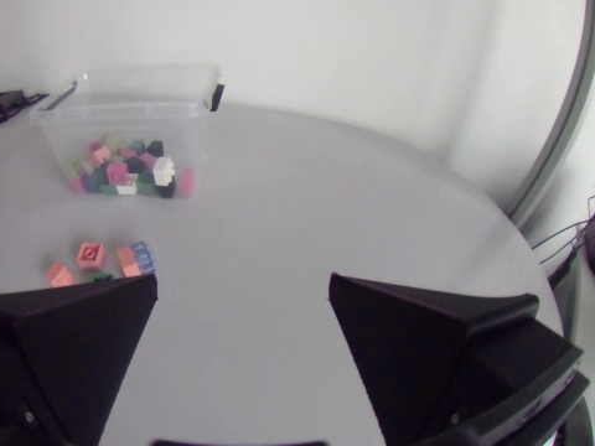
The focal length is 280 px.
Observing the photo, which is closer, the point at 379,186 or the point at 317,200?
the point at 317,200

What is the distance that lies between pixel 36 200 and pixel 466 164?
1.106 meters

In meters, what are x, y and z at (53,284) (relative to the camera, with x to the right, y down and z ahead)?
(-0.295, 0.083, 0.246)

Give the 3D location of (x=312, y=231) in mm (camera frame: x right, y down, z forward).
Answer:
(24, 12, 433)

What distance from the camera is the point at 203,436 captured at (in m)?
0.212

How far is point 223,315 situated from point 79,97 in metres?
0.461

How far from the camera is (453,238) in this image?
1.594 ft

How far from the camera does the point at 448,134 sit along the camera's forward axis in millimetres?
707

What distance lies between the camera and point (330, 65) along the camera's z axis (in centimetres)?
61.5

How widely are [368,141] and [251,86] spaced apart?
13.19 inches

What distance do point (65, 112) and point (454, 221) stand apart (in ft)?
2.286

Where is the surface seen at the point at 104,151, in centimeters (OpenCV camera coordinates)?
(-27.2, -10.2, 32.5)

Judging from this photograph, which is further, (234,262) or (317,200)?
(317,200)

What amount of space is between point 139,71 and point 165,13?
11.99 inches

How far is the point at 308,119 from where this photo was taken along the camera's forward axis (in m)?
0.697

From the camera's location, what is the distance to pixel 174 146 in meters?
0.338

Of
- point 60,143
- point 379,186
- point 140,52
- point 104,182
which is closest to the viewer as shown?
point 60,143

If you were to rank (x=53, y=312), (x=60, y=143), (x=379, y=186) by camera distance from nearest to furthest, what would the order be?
(x=53, y=312) → (x=60, y=143) → (x=379, y=186)

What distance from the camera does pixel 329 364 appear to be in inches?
11.63

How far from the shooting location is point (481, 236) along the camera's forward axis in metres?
0.510

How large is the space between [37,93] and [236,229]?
3.357 ft

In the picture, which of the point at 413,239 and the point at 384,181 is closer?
the point at 413,239

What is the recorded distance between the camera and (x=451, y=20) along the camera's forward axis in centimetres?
47.9
